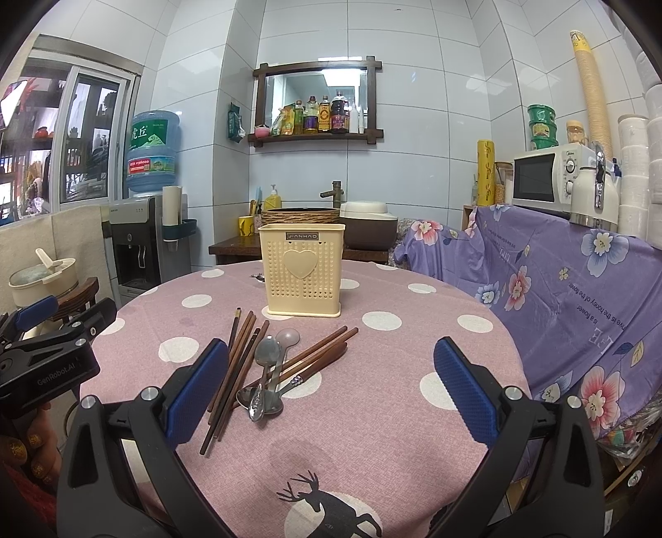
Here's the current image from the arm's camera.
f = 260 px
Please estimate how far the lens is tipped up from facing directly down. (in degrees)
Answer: 74
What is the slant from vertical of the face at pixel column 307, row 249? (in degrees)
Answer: 1
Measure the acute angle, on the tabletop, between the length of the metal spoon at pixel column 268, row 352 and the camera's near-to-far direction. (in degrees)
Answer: 1
